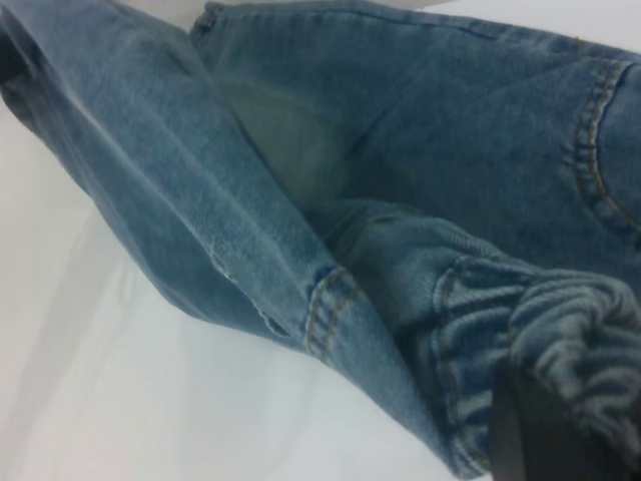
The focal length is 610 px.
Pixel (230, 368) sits 400 mm from the camera.
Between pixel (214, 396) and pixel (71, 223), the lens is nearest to pixel (214, 396).
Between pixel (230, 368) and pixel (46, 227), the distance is 329 mm.
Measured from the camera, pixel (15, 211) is 685 mm away.
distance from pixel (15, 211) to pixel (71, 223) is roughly 132 mm
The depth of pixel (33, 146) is 710 mm.
